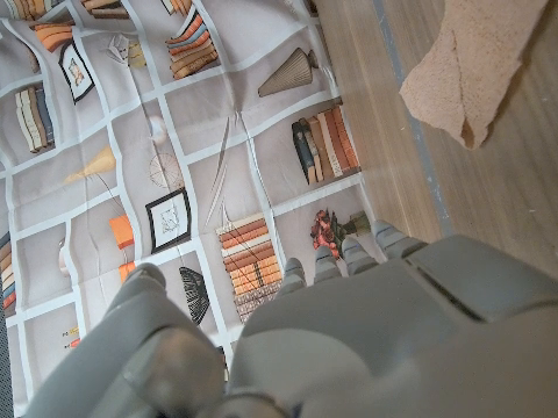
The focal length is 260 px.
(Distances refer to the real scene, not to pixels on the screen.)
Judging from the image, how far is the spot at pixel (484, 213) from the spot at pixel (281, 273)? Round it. About 38 centimetres.
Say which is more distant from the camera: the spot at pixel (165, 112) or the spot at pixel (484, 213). The spot at pixel (165, 112).
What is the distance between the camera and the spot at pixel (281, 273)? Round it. About 50 centimetres.
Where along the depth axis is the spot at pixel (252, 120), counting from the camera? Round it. About 56 centimetres.
